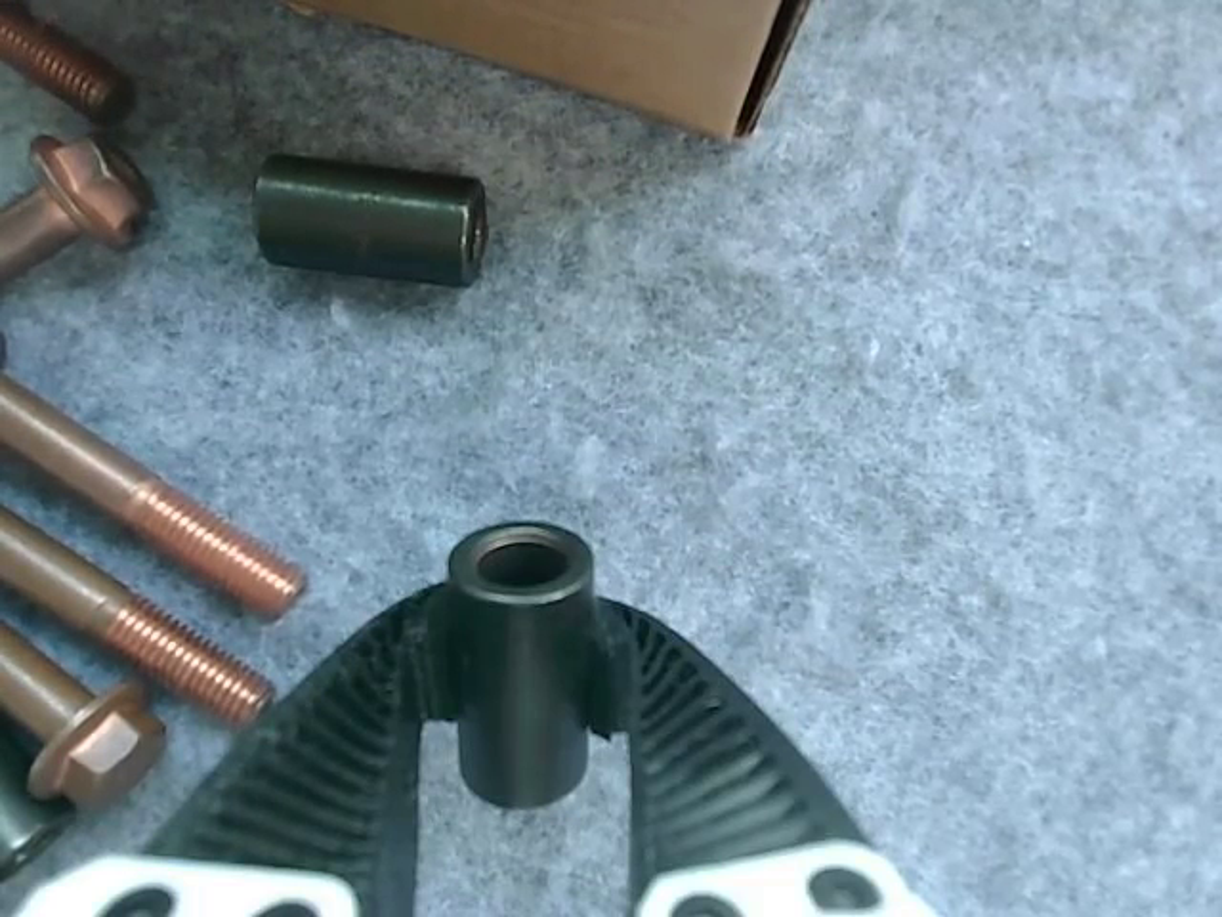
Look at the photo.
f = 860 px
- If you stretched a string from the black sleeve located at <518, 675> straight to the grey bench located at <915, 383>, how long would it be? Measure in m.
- approx 0.086 meters
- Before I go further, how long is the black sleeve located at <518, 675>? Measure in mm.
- 38 millimeters end to end.
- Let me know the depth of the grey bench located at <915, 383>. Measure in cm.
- 15.0 centimeters, roughly.
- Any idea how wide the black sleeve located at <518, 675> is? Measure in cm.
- Something like 2.2 centimeters.
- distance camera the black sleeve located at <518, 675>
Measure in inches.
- Around 4.2 inches.
